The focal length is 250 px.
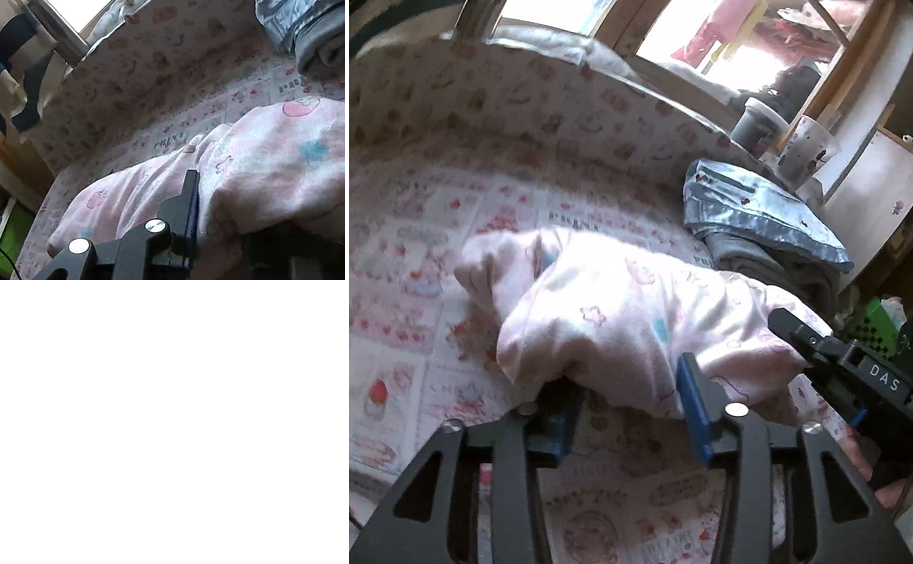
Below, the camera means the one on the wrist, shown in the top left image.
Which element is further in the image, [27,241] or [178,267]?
[27,241]

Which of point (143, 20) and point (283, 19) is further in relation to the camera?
point (143, 20)

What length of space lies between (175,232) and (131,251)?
0.060 ft

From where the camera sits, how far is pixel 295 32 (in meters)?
0.224

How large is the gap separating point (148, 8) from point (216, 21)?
4.69 inches

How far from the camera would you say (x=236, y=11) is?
1.177ft

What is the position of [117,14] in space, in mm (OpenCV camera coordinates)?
(-129, -264, 490)

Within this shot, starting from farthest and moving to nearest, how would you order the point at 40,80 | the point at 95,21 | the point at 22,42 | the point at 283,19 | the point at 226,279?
the point at 95,21, the point at 40,80, the point at 22,42, the point at 283,19, the point at 226,279

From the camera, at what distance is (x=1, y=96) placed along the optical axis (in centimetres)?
39.2

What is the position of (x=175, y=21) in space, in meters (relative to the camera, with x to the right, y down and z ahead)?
(-0.001, -0.197, 0.393)

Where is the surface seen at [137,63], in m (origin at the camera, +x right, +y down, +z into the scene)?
(-0.070, -0.146, 0.473)

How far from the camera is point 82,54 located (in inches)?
21.11

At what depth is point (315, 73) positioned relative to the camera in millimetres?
202

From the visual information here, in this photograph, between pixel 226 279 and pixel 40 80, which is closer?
pixel 226 279

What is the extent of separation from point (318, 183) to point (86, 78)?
0.535m

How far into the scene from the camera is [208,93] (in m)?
0.333

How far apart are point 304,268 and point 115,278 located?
0.176 feet

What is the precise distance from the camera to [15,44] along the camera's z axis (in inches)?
17.58

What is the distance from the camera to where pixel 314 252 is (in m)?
0.068

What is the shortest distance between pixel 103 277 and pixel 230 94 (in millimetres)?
255

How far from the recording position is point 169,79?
0.471 metres

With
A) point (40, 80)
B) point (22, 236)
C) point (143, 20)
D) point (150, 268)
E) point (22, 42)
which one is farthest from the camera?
point (22, 236)

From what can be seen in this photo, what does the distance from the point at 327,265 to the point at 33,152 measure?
4.326 feet
